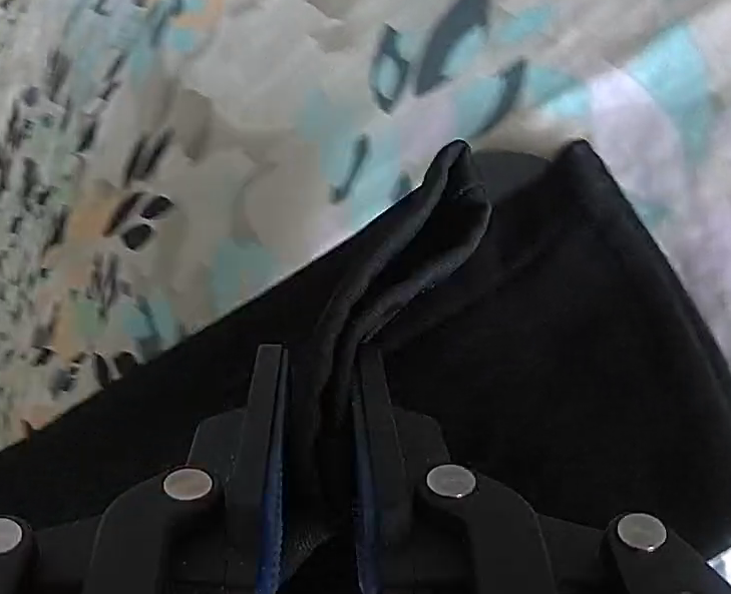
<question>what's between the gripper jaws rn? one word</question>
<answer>Fabric</answer>
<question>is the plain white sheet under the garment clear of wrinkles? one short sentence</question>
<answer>The sheet isn't plain white, it's patterned with teal, beige, orange and dark marks.</answer>
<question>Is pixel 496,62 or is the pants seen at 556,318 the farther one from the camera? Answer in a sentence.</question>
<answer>The more distant is pixel 496,62.</answer>
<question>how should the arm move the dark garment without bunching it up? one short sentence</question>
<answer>Keep a firm grip on the pinched fold and lift slowly so the cloth hangs free before laying it flat.</answer>
